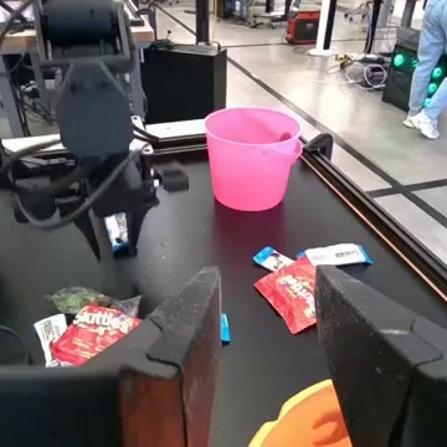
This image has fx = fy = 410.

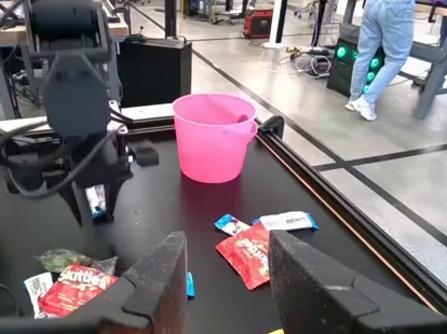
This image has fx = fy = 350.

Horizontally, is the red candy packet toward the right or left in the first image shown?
left
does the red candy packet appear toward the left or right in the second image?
left
